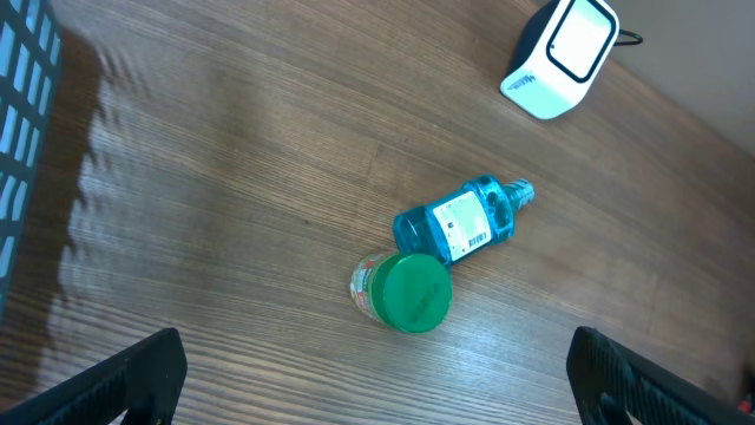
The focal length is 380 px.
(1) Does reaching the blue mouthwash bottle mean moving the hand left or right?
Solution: right
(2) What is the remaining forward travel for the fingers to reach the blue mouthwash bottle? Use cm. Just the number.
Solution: 28.1
